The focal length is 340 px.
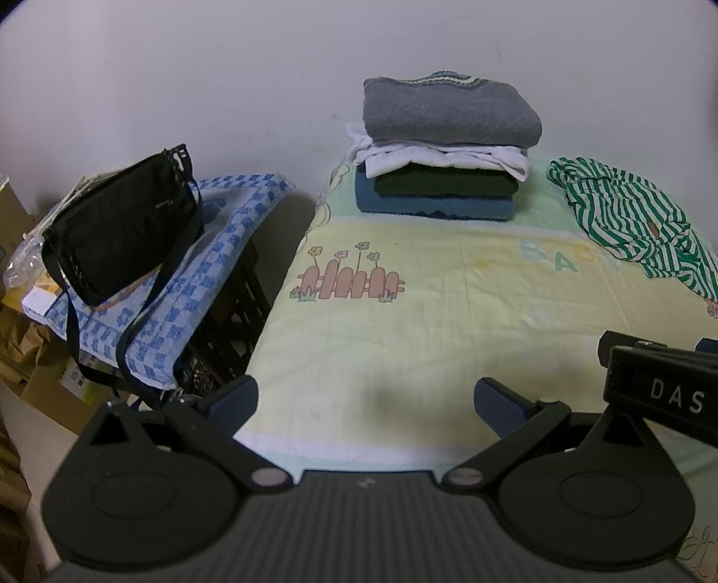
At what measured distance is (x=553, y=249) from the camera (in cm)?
41.1

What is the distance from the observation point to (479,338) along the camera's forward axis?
1.072 ft

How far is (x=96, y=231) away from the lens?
13.75 inches

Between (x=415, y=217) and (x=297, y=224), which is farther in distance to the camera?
(x=297, y=224)

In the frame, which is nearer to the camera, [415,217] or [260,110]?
[415,217]

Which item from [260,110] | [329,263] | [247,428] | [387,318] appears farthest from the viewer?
[260,110]

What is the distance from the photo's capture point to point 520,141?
1.123 feet

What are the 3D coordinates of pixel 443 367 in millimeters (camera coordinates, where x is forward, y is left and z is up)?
(308, -71, -66)

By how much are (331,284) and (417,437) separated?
200 mm

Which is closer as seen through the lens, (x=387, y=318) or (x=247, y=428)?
(x=247, y=428)

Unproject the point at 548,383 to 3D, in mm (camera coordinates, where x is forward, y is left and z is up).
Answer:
(286, -175, -85)

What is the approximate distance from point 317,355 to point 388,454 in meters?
0.121

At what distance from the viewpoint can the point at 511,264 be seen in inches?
15.55

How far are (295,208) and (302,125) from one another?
20.8 cm

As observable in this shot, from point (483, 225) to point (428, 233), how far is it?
0.086 metres

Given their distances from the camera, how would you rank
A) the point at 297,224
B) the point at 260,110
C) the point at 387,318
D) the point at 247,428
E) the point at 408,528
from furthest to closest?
the point at 297,224 → the point at 260,110 → the point at 387,318 → the point at 247,428 → the point at 408,528

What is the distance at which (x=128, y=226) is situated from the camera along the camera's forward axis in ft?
1.253

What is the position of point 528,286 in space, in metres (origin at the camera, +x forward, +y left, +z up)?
(0.370, -0.191, 0.013)

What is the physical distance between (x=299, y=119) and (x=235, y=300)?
0.392 metres

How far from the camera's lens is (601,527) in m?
0.037

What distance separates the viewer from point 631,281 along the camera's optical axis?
364 millimetres

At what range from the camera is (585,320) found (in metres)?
0.331

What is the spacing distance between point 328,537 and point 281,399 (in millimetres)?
268
